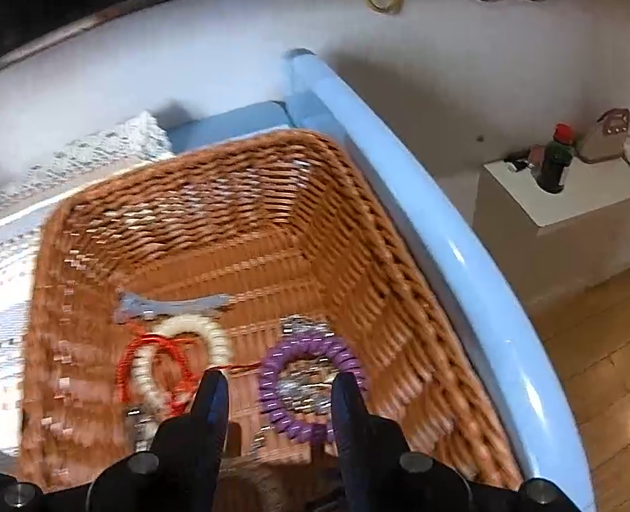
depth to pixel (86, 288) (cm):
22.7
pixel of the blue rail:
(454, 246)
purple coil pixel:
(309, 380)
